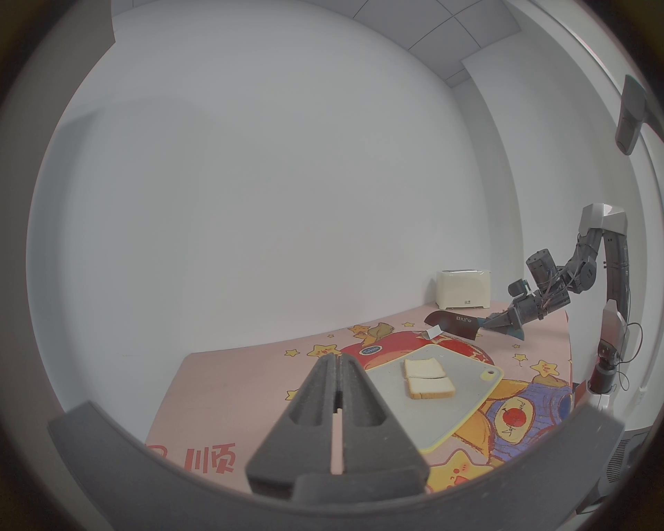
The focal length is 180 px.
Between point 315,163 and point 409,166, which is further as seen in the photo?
point 409,166

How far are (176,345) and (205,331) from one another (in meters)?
0.095

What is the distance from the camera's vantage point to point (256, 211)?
0.461 m

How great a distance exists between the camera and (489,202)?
3.838 feet

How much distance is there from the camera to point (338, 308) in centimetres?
57.0

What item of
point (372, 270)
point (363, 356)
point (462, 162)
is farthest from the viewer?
point (462, 162)

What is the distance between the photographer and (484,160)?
1.111 m

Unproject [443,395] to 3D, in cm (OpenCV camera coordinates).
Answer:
(17.6, 20.7, 21.6)

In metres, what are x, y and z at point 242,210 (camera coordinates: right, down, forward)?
(-0.239, -0.145, 0.443)

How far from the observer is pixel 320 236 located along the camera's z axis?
54.6 centimetres

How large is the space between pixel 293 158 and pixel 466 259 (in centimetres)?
115.3

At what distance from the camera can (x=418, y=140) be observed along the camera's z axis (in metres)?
0.801

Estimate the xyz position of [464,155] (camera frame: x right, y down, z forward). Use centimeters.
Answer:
(106.5, -87.2, 110.1)

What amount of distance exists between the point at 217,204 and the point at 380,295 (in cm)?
60.4

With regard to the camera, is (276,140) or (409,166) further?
(409,166)

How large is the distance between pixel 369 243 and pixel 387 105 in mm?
752

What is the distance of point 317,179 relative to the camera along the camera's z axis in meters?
0.544

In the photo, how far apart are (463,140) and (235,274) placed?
186.0 centimetres

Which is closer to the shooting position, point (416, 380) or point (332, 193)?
point (416, 380)

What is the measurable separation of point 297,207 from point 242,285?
0.268m

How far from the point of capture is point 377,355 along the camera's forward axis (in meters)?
0.388

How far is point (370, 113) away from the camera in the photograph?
651mm

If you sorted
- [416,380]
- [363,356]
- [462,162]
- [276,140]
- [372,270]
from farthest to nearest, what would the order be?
[462,162]
[372,270]
[276,140]
[363,356]
[416,380]
